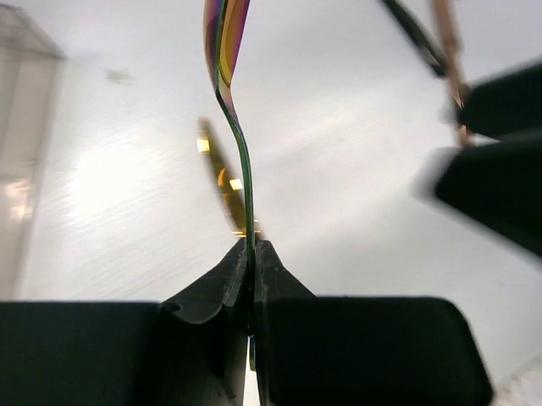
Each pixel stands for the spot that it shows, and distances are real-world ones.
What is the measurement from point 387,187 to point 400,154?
0.117 feet

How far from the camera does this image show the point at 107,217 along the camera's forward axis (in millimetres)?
280

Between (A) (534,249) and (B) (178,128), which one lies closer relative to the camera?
(A) (534,249)

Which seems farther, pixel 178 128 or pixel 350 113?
pixel 350 113

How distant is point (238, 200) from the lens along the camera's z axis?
0.971ft

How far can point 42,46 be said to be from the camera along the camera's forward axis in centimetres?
27.2

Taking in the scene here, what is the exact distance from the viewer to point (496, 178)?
0.223ft

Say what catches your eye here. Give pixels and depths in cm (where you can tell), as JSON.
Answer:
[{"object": "iridescent pink spoon", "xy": [224, 38]}, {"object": "thin copper utensil", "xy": [449, 51], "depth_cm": 32.7}]

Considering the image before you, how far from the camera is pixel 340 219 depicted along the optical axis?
1.025 feet

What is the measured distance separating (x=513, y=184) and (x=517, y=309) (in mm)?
365

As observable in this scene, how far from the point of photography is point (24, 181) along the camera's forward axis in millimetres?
268

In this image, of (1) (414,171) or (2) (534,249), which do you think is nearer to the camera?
(2) (534,249)

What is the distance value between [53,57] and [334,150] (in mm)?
254

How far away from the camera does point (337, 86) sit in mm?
313

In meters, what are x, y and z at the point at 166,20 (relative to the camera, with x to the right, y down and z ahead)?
(-0.089, -0.165, 0.288)

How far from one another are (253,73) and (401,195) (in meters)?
0.18

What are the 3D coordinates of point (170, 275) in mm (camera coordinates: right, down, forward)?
(-84, 58, 288)

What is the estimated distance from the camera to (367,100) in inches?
12.49
